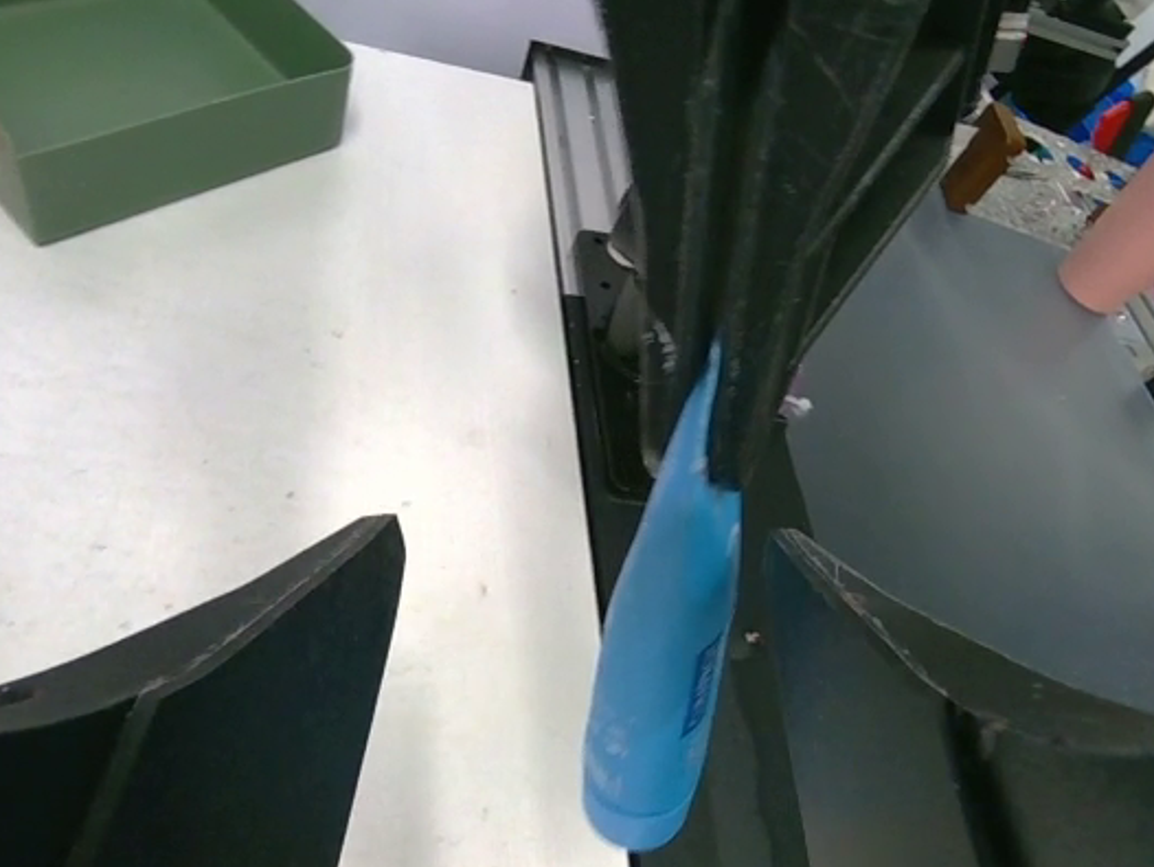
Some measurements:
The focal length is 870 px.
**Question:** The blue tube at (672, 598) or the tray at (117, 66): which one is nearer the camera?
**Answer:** The blue tube.

